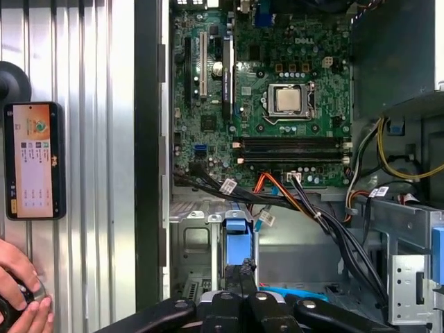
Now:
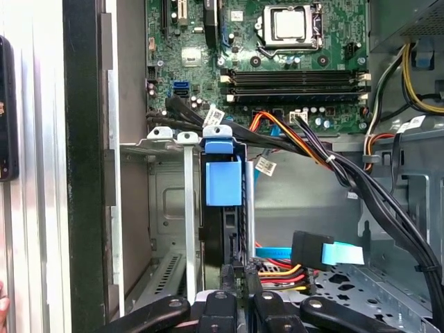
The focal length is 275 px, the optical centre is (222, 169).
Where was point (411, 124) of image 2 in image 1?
[379, 192]
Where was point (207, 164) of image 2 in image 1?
[227, 236]
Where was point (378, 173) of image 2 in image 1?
[356, 222]
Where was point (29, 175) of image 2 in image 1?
[74, 214]
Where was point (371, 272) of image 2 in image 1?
[349, 301]
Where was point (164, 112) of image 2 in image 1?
[187, 169]
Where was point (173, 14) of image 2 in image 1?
[196, 91]
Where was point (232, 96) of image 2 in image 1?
[241, 159]
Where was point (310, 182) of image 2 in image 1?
[303, 224]
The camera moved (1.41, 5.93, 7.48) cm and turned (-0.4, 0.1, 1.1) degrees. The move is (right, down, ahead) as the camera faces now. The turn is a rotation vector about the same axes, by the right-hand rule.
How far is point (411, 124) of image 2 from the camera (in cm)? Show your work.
Match in image 1: (379, 192)
Lens distortion: small
Without the rotation = (379, 192) rotated by (0.4, -0.1, -1.1) degrees = (379, 187)
Disparity in y = 187 - 124 = 63 px
Pixels from centre = 187 - 169 = 18 px
Depth = (focal length * move down - pixels from centre * move ahead) / disparity = (275 * 5.93 - 18 * 7.48) / 63 = (1630.75 - 134.64) / 63 = 1496.11 / 63 = 23.7 cm
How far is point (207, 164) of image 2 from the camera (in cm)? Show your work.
Match in image 1: (227, 236)
Lens distortion: small
Without the rotation = (227, 236) rotated by (0.4, -0.1, -1.1) degrees = (228, 234)
Disparity in y = 234 - 164 = 70 px
Pixels from centre = 234 - 169 = 65 px
Depth = (focal length * move down - pixels from centre * move ahead) / disparity = (275 * 5.93 - 65 * 7.48) / 70 = (1630.75 - 486.2) / 70 = 1144.55 / 70 = 16.4 cm
